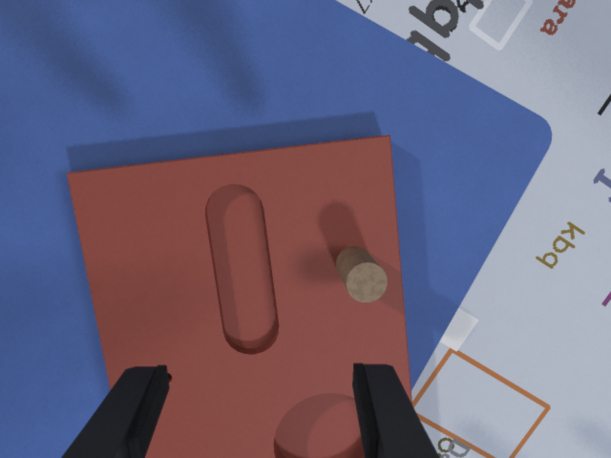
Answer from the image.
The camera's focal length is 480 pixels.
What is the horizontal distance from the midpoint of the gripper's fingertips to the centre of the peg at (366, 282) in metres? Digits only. 0.03
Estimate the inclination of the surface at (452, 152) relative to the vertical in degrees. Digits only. 90
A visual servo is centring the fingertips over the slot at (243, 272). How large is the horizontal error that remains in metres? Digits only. 0.01
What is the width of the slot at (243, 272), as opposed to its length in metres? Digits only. 0.02
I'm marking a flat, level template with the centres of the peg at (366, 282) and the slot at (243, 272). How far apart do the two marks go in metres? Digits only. 0.04
